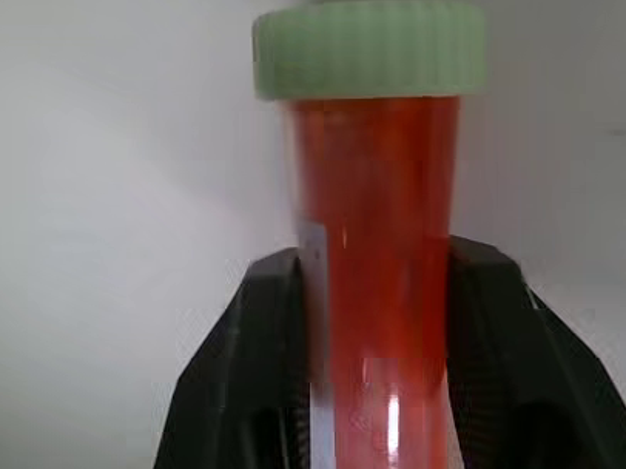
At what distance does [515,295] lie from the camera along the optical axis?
0.08 meters

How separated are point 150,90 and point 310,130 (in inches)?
1.60

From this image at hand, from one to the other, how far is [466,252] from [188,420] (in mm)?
46

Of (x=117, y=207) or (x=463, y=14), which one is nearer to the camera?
(x=463, y=14)

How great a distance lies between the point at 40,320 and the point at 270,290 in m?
0.07

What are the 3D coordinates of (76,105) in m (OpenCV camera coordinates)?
(-0.044, -0.024, 0.113)

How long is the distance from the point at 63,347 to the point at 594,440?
0.11m

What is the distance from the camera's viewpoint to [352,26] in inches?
2.84

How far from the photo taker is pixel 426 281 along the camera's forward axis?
0.284ft

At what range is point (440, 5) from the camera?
75 mm

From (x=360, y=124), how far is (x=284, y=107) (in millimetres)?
12

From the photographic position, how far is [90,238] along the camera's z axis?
0.403ft

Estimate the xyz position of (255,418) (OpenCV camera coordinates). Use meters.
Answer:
(-0.006, 0.020, 0.065)

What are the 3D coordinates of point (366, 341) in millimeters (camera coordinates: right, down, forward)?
(8, 15, 87)

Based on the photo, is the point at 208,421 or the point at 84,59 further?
the point at 84,59

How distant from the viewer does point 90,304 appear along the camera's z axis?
0.422 ft

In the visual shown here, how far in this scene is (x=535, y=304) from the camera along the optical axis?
0.07 meters

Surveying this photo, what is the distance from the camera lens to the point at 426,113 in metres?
0.08

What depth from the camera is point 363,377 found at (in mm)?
89

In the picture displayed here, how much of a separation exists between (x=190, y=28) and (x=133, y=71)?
14mm

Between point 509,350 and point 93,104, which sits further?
point 93,104
